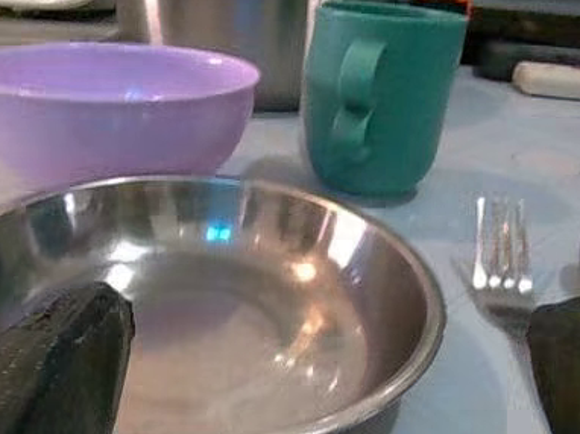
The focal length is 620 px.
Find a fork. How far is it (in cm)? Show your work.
Location: (501, 281)
Opposite edges: (474, 267), (530, 267)
Size in pixels = 530 - 474 = 56 px
Real size ≈ 2.4 cm
Depth = focal length × real size / size in pixels = 620 × 2.4 / 56 = 26.6 cm
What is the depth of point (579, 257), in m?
0.278
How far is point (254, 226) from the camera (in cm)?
25.4
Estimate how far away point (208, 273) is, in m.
0.239
